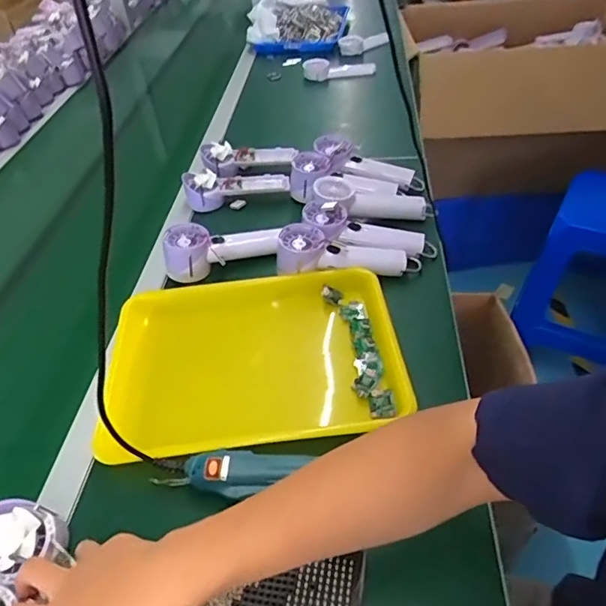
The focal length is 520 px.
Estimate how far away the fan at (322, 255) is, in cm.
72.7
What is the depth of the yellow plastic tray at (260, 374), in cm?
61.9
